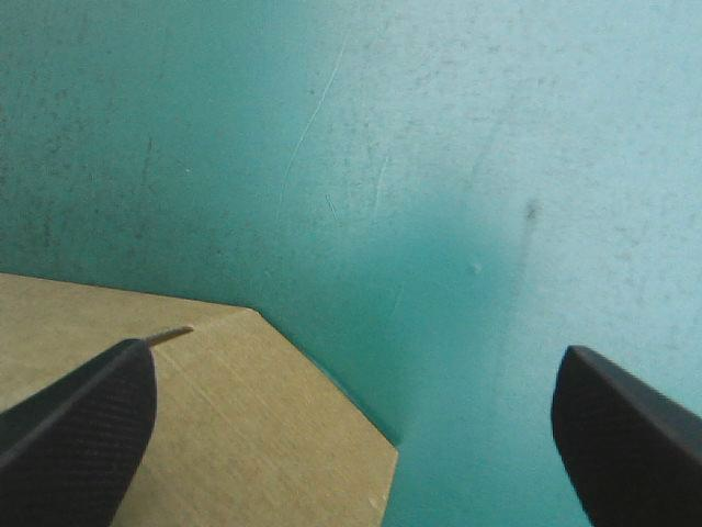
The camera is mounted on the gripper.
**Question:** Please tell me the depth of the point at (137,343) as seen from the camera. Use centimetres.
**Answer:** About 11.5 cm.

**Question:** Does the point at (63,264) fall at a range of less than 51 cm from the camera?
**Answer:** Yep.

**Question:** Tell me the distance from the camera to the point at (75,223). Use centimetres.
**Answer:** About 29.2 cm.

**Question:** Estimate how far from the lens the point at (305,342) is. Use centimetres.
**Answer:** About 27.6 cm.

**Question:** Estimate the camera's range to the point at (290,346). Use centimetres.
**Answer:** About 27.2 cm.

